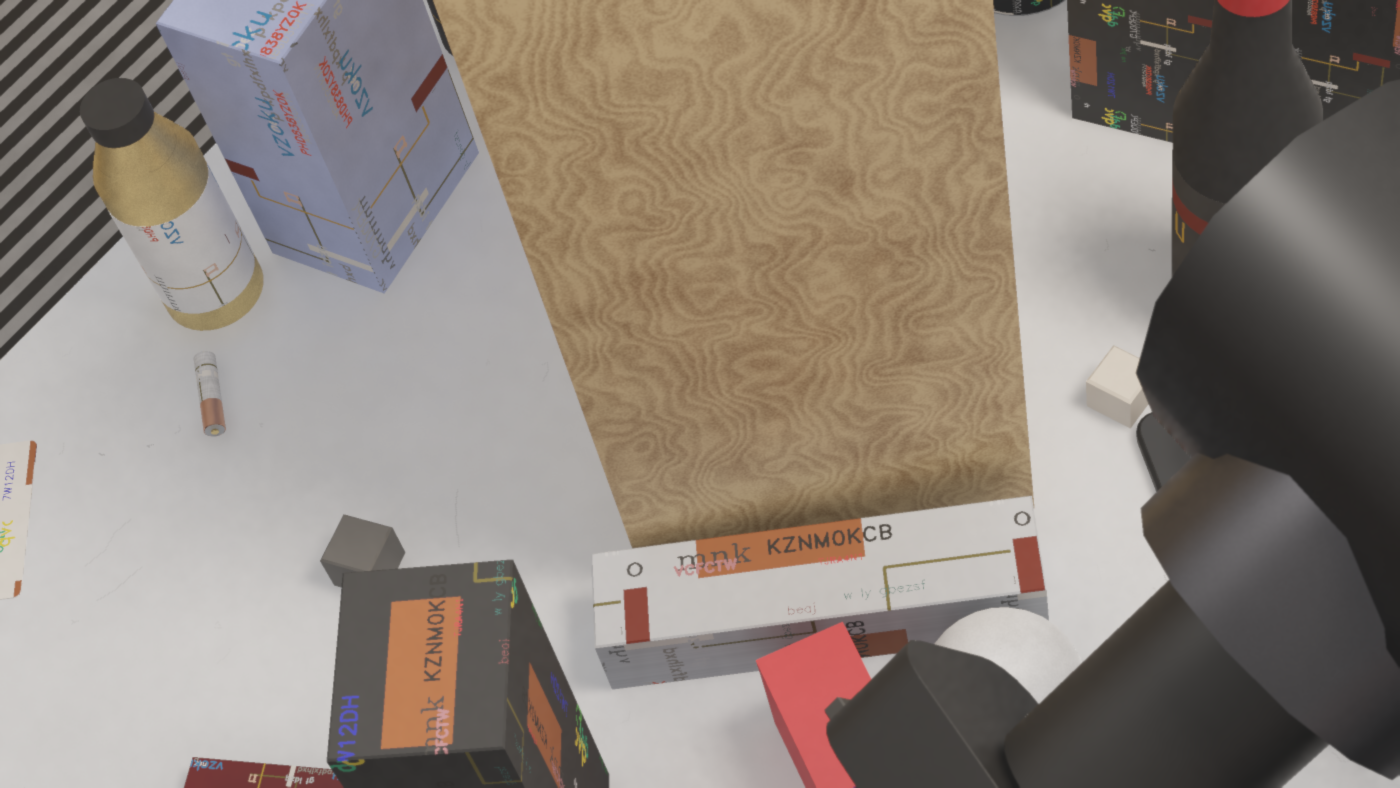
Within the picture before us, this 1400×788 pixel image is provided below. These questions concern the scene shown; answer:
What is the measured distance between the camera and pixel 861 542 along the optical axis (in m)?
1.03

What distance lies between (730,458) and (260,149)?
0.930 feet

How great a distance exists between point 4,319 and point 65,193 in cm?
14.3

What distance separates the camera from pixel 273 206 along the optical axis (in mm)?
1173

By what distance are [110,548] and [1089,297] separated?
1.534 feet

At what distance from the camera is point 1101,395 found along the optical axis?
108.1cm

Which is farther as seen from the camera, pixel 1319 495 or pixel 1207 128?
pixel 1207 128

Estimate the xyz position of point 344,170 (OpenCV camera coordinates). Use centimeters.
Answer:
(-16.3, -10.2, 112.6)

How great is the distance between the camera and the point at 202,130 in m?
2.30

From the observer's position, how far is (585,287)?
0.90 meters

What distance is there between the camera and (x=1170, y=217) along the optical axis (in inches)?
45.19

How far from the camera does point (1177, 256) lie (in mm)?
1068

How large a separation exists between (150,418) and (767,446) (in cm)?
33.8

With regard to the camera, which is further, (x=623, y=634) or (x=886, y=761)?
(x=623, y=634)

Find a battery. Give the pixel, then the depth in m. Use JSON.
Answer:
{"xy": [209, 393], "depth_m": 1.166}

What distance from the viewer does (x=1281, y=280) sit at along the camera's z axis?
1.713ft

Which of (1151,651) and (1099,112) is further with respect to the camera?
(1099,112)

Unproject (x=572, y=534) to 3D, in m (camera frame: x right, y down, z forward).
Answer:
(-0.057, 0.063, 1.104)
